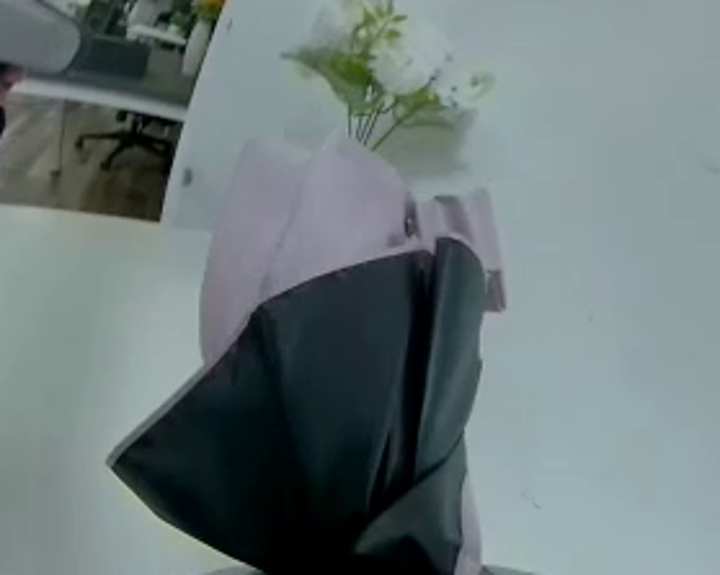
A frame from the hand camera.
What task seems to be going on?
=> Probably wrapping or arranging a bouquet
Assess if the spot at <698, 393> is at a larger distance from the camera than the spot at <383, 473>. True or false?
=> true
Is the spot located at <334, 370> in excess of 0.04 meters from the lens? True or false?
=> true
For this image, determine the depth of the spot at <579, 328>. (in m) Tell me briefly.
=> 0.237 meters from the camera.
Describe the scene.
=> A folded black and pale pink wrap lies on a white table, with white flowers and green leaves just beyond it. In the upper left corner, past the table's edge, there is a wooden-looking floor, a dark chair base and another desk with a white vase of flowers.
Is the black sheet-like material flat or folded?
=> Folded
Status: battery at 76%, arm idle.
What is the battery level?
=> The battery is at 76%.
